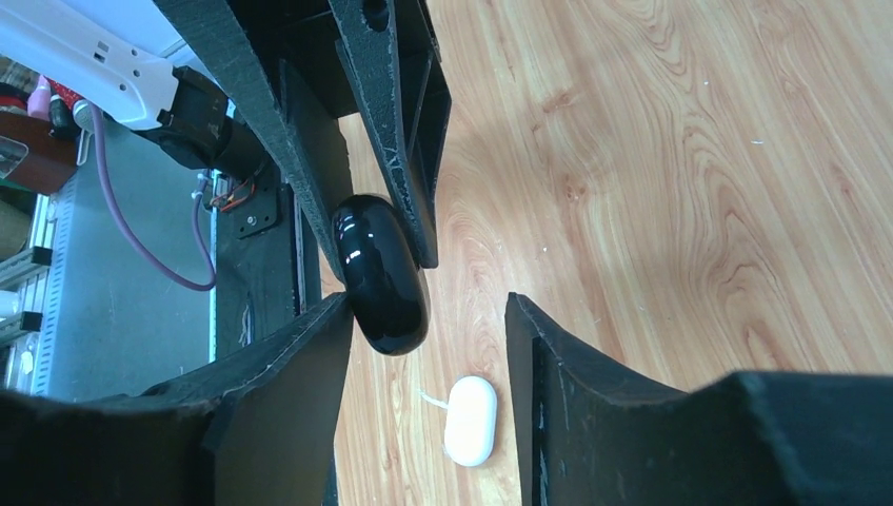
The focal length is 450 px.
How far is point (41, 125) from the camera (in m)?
0.773
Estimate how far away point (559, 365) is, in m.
0.084
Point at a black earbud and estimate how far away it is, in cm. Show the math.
Position in the image: (385, 287)
Opposite edges: (349, 197), (410, 350)
Size in pixels = sqrt((410 - 349)^2 + (350 - 197)^2) = 165 px
Actual size ≈ 5.2 cm
Depth = focal length * actual size / size in pixels = 450 * 5.2 / 165 = 14.2 cm
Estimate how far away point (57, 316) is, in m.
0.692
